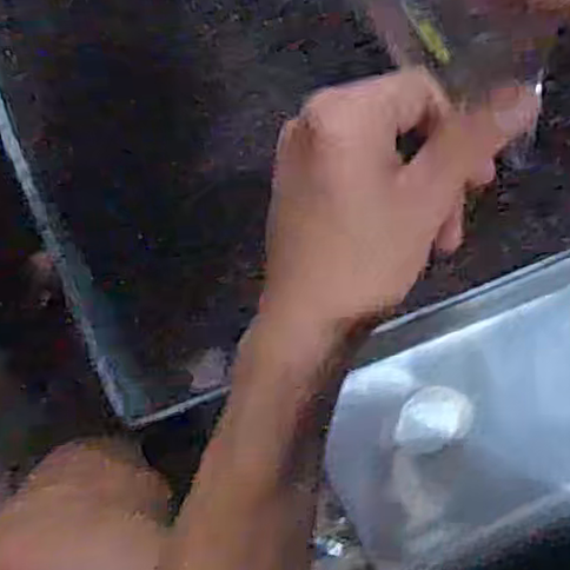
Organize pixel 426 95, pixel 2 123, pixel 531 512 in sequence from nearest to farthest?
pixel 426 95 < pixel 531 512 < pixel 2 123

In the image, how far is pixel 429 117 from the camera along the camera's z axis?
297 millimetres

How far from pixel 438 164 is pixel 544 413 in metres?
0.242

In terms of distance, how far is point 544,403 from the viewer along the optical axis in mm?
483

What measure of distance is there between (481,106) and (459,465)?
9.73 inches

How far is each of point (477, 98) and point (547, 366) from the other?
0.241m

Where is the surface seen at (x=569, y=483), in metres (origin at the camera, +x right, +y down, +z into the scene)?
(0.171, 0.119, 0.463)

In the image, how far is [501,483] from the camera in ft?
1.532

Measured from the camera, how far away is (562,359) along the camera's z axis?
48.6 centimetres

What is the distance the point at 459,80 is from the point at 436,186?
0.039m

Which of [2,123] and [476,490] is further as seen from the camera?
[2,123]

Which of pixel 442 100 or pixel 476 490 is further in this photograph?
pixel 476 490

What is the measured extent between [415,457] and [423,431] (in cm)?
1.7

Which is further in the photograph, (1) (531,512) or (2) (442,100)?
(1) (531,512)

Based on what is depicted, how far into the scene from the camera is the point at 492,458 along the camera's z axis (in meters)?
0.474

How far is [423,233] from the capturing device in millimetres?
303

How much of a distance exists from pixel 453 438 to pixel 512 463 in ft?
0.128

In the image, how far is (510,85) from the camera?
0.977 ft

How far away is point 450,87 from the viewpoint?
29.7 cm

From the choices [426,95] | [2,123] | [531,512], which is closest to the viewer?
[426,95]

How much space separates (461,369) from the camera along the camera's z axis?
49.4 centimetres

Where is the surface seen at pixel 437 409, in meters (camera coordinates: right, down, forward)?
(0.094, 0.076, 0.483)

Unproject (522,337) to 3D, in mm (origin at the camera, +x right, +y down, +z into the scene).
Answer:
(150, 33, 495)
